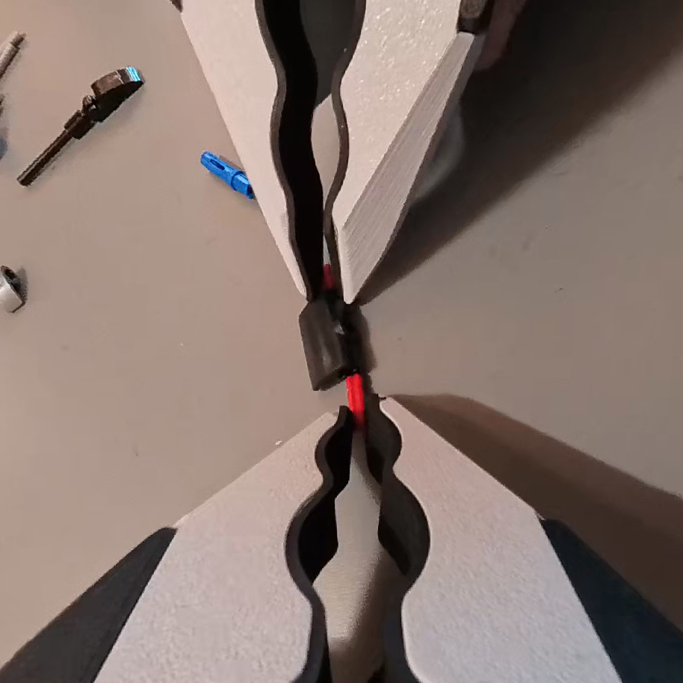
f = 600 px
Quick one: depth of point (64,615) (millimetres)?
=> 74
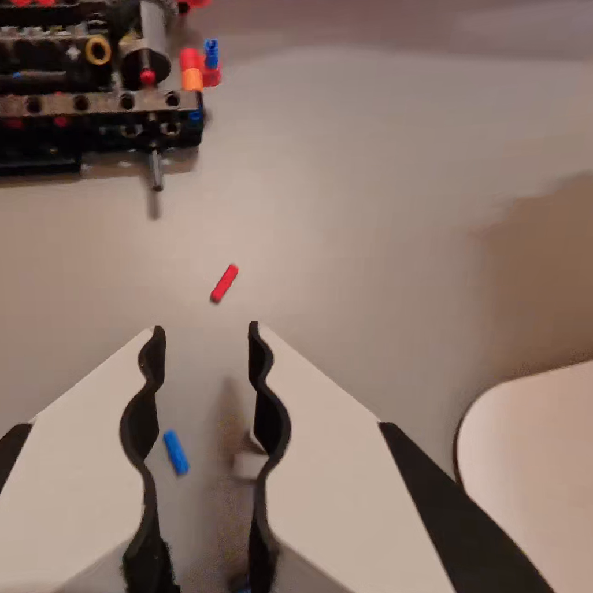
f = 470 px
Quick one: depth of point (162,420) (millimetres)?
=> 166
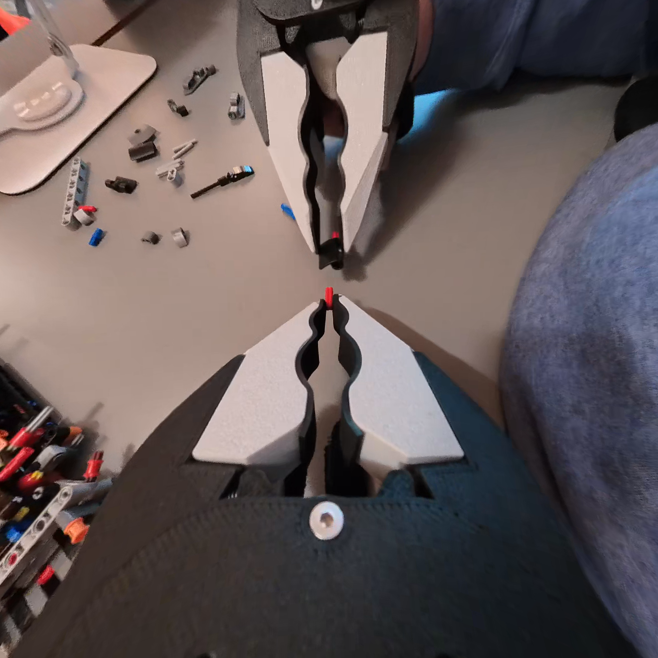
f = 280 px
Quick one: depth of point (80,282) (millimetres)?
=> 221
